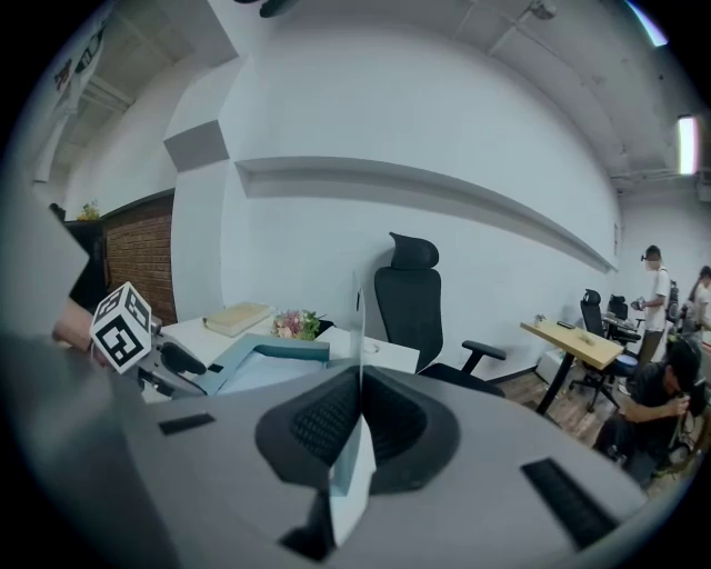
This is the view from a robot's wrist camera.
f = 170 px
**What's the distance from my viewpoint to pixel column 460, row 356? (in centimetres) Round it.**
110cm

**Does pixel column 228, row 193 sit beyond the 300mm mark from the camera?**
yes

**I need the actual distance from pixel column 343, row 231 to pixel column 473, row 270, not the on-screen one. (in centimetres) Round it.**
87cm

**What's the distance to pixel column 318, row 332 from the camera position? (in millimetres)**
571mm

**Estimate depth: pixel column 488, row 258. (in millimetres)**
969mm

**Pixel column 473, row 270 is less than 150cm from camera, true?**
yes

